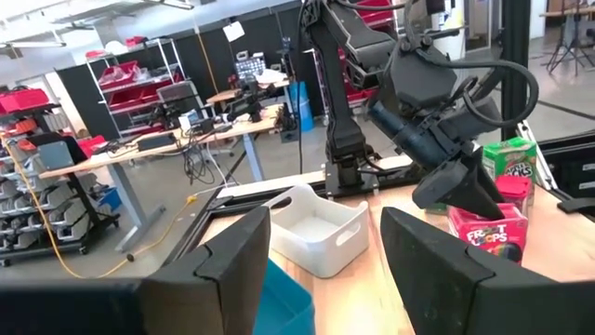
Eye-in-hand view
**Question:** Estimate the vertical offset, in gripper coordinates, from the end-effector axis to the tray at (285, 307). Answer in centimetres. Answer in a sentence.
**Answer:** The up/down move of the end effector in its own frame that lines it up with the tray at (285, 307) is 29.4 cm down.

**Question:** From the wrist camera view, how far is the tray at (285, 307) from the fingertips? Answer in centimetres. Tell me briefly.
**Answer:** Around 39.3 cm, I'd say.

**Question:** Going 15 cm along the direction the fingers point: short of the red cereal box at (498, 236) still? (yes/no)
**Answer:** yes

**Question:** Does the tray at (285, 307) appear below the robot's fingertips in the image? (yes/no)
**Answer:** Yes.

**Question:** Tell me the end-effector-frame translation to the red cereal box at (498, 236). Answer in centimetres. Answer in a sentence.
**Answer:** You'd move 22.0 cm to the right, 13.6 cm down and 20.4 cm forward.

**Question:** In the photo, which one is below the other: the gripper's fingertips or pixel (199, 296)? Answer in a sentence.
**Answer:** In the photo, pixel (199, 296) is below the gripper's fingertips.

